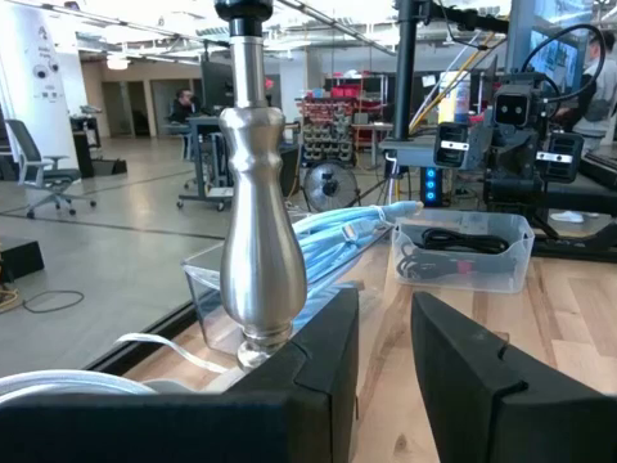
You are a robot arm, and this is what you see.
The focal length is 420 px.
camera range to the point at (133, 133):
544 cm
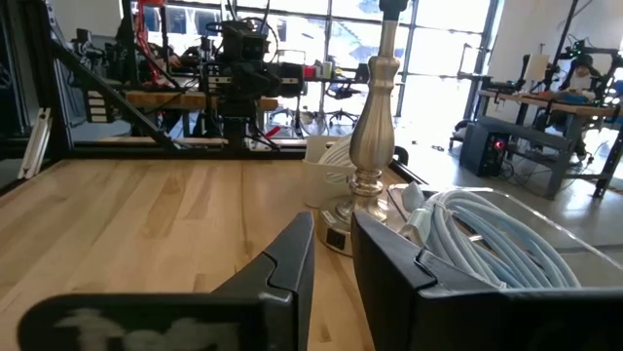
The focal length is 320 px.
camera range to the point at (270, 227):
47 cm
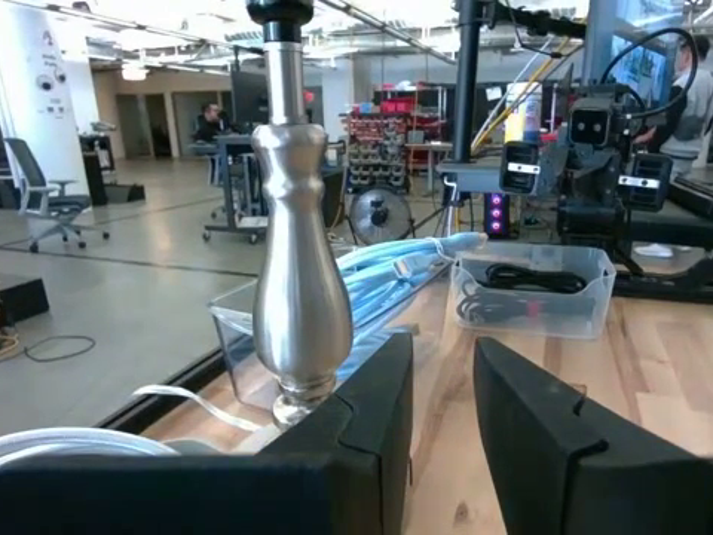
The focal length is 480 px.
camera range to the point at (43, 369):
221 cm
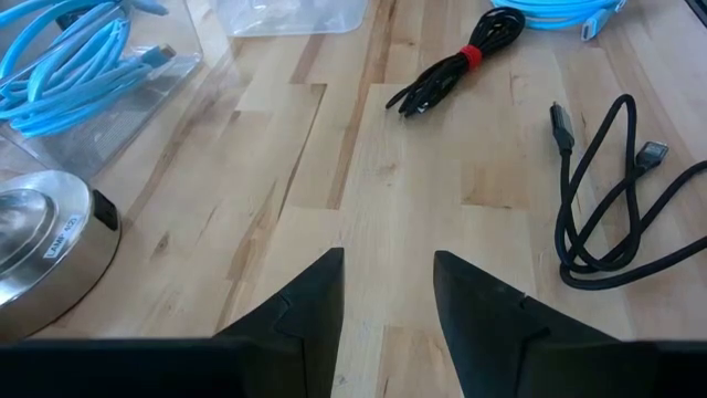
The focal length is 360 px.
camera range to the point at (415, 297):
22 cm
